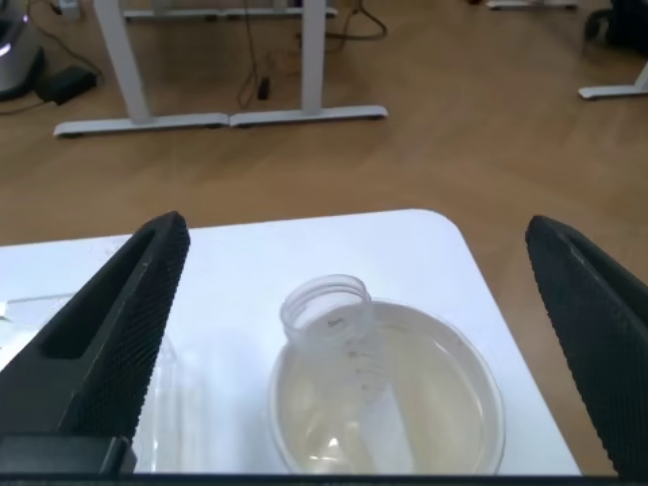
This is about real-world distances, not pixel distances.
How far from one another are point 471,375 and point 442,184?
135.7 centimetres

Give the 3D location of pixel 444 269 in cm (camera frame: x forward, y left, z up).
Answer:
(29.9, -8.3, -1.8)

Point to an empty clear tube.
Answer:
(331, 323)

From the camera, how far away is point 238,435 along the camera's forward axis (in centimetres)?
22.2

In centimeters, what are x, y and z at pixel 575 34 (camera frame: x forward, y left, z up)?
(227.9, -131.8, 109.1)

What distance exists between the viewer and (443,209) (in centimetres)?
136.4

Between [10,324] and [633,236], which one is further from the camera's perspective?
[633,236]

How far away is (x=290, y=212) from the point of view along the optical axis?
132.3cm

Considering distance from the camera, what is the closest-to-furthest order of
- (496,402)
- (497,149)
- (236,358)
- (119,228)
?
(496,402) < (236,358) < (119,228) < (497,149)

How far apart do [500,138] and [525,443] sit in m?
1.59

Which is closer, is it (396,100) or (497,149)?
(497,149)

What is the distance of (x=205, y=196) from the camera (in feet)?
4.42

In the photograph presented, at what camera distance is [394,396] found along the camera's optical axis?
0.496 ft

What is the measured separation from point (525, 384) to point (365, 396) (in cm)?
14.0

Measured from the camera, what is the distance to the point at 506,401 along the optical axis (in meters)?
0.24

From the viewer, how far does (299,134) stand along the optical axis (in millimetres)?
1585

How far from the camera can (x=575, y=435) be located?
3.051 feet

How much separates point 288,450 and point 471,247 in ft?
3.96
